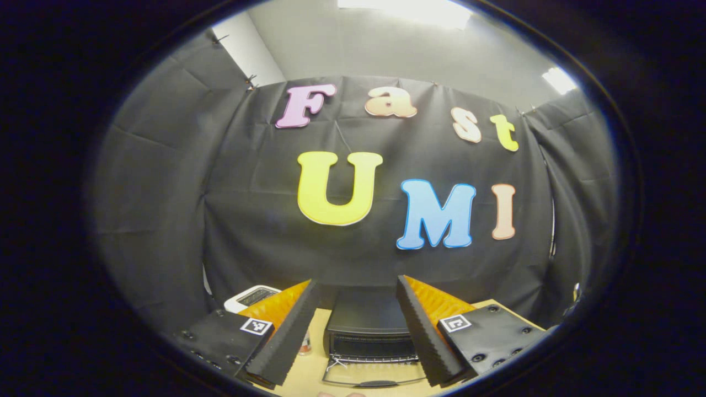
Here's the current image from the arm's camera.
The vector from the black electric oven at (371, 330) to the point at (490, 200) has a length of 78.2 cm.
The point at (490, 200) lies at roughly 65.6 cm from the camera.
The black electric oven at (371, 330) lies at roughly 30.5 cm from the camera.
The point at (274, 285) appears at a camera distance of 64.7 cm.
The point at (410, 210) and the point at (274, 285) sit about 68.7 cm from each other.
The point at (228, 215) appears at a camera distance of 65.7 cm.
In this image, the depth of the point at (308, 192) is roughly 67.5 cm.
